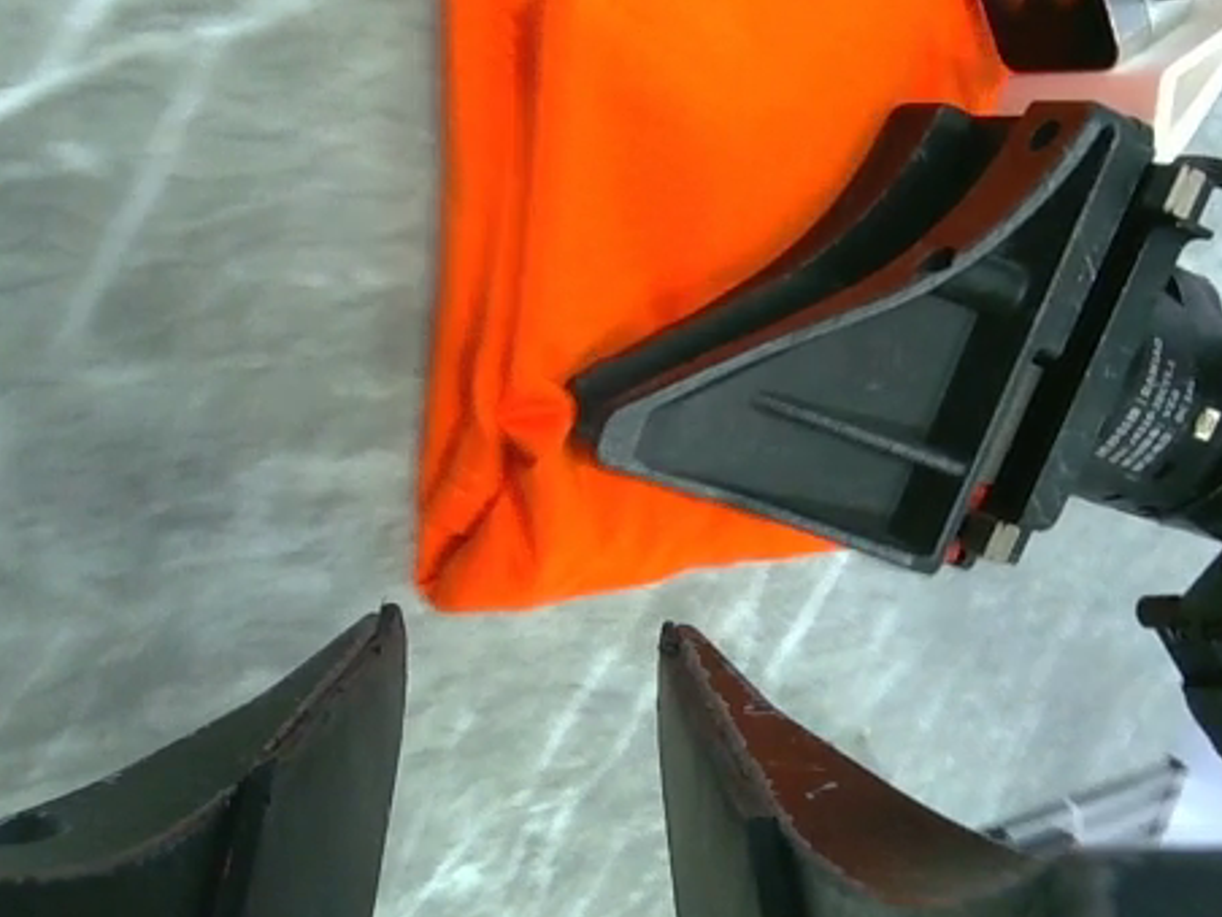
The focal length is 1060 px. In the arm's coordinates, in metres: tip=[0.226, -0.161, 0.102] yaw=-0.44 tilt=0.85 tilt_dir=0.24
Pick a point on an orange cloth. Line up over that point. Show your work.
Orange cloth: pixel (688, 41)
Where the gripper would land: (242, 467)
Error right in the picture ≈ 0.091 m
Error up in the picture ≈ 0.081 m
Picture right, in the arm's axes = (cos(yaw), sin(yaw)) = (cos(-0.44), sin(-0.44)) = (0.905, -0.426)
Picture up, in the arm's axes = (-sin(yaw), cos(yaw)) = (0.426, 0.905)
Move = error right × picture right + error up × picture up = 0.091 × (0.905, -0.426) + 0.081 × (0.426, 0.905) = (0.117, 0.035) m
Goal = tip + move = (0.226, -0.161) + (0.117, 0.035) = (0.343, -0.126) m
Length of the move = √(0.117² + 0.035²) = 0.122 m
Lined up before moving (within 0.02 m)? 0.122 ≥ 0.02, so no
